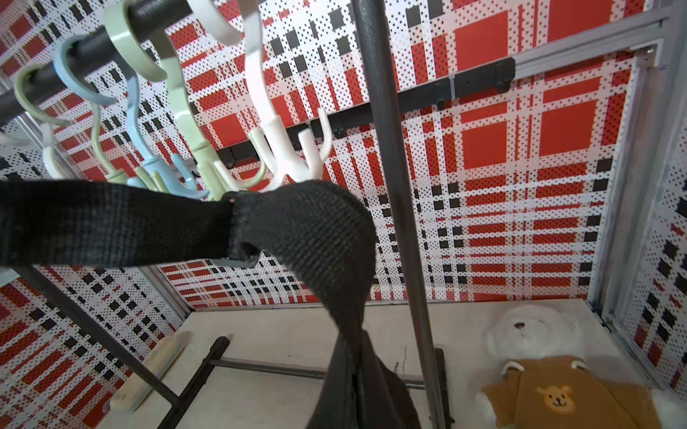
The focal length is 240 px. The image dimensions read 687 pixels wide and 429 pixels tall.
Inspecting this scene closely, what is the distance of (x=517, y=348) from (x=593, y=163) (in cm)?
30.5

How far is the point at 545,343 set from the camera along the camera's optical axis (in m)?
0.361

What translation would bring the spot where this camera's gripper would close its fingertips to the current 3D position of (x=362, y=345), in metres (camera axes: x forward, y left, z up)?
(-0.012, -0.005, 0.007)

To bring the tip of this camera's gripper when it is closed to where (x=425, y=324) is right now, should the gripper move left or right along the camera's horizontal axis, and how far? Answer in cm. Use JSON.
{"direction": "right", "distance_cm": 7.2}

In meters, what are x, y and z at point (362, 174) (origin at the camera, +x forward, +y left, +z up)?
(0.505, -0.035, 0.071)

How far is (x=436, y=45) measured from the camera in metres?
0.362

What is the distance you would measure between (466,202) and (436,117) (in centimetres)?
17.3

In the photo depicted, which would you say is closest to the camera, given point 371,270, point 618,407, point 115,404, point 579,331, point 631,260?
point 371,270

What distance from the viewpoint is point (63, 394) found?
60.3cm

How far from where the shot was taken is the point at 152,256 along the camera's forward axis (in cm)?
7.9

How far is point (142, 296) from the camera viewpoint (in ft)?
2.582

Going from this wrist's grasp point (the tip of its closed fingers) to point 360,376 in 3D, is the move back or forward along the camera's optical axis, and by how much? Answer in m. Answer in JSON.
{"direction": "back", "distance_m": 0.024}

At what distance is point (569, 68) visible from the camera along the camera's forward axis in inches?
13.38

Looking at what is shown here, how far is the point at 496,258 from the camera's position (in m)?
0.528

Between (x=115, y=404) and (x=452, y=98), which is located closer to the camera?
(x=452, y=98)

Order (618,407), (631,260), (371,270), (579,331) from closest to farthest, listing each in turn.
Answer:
(371,270), (618,407), (579,331), (631,260)

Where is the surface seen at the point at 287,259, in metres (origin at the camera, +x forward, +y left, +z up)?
(0.075, 0.018, -0.014)

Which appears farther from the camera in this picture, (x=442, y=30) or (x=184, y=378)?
(x=184, y=378)

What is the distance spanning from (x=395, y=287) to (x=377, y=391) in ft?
2.040

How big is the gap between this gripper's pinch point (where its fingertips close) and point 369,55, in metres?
0.134

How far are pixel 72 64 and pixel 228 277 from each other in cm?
70.8

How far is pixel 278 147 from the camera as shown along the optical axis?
16.6 cm

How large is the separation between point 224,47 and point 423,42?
13.35 inches

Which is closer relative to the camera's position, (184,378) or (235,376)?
(235,376)

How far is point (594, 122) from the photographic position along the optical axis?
36.5 cm

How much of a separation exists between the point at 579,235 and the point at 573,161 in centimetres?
14.8

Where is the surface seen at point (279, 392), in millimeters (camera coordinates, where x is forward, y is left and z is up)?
(522, 145, -368)
